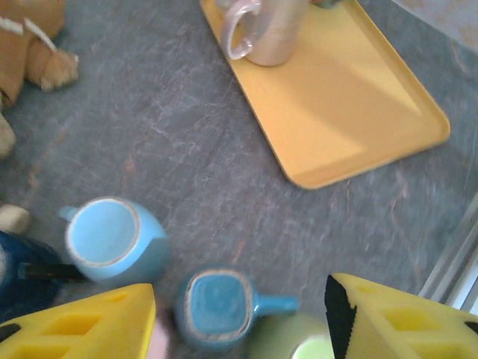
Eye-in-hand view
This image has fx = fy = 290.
* **teal mug visible:** Yes.
* **blue mug (x, y):** (113, 242)
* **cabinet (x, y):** No cabinet visible.
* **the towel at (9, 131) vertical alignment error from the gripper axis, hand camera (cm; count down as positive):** Not in the image.
